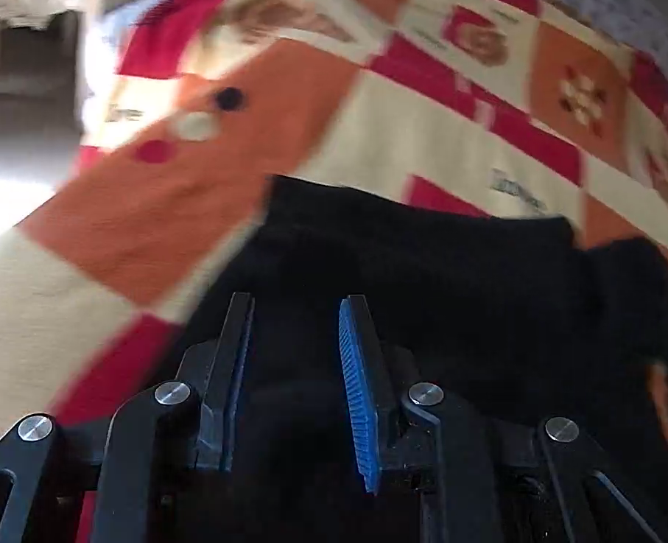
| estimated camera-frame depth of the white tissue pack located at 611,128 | white tissue pack not visible |
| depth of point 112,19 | 0.534 metres |
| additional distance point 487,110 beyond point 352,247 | 0.192 metres |
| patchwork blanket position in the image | 451,104 |
